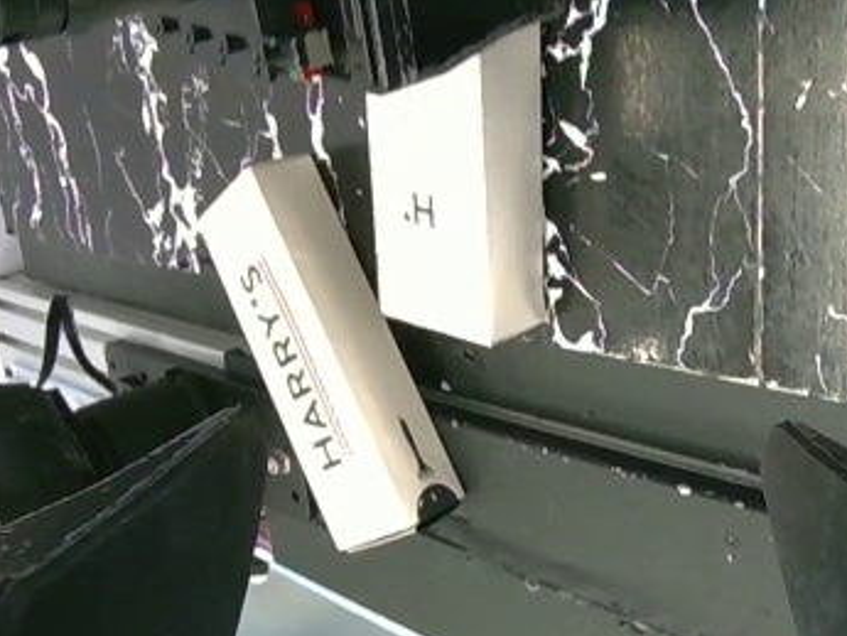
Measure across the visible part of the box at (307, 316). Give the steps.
Physical size ≈ 16.6 cm
Edge pixels: (241, 173), (406, 532)
Apparent size = √((406 − 241)² + (532 − 173)²) = 395 px
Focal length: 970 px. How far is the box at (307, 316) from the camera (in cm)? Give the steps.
Depth = focal length × physical size / apparent size = 970 × 16.6 / 395 = 40.8 cm
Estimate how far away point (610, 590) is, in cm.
37.0
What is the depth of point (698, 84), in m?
0.29
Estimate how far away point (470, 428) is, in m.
0.40
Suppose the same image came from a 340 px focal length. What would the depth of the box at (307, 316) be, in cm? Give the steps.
Depth = focal length × physical size / apparent size = 340 × 16.6 / 395 = 14.3 cm
